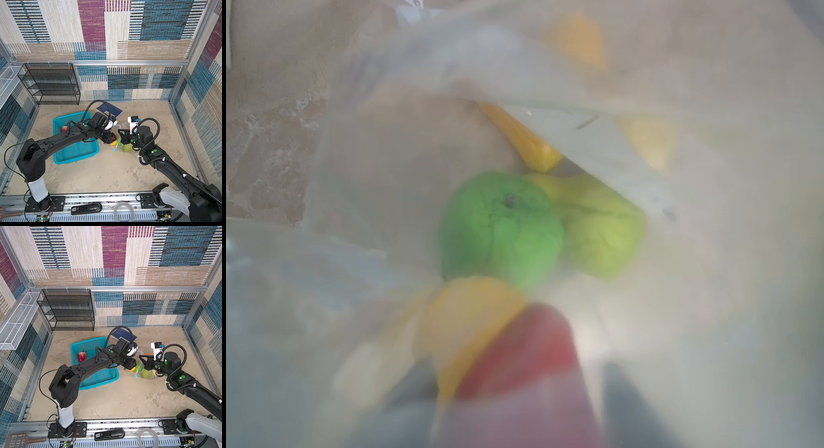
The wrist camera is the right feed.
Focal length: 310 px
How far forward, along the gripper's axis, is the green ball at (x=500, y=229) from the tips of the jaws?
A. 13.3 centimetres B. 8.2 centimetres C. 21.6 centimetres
B
